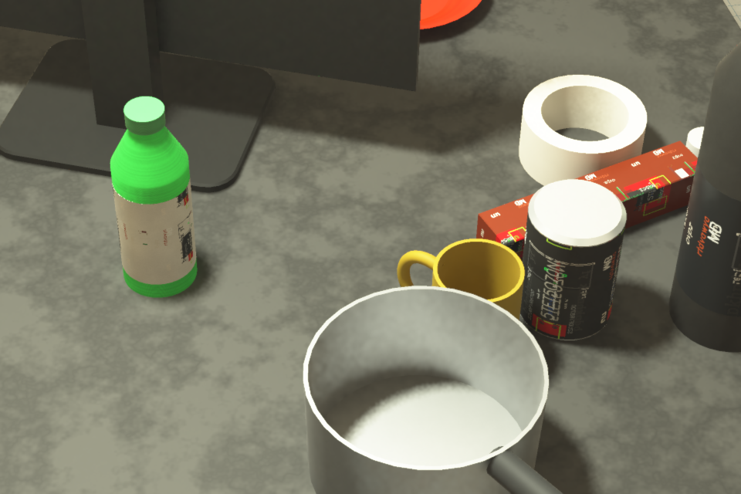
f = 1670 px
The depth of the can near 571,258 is 1.24 m.
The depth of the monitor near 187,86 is 1.51 m.
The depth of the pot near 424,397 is 1.26 m.
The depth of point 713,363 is 1.29 m.
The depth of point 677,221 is 1.41 m.
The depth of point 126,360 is 1.29 m.
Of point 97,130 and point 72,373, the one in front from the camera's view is point 72,373.
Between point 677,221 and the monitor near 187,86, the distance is 0.46 m.
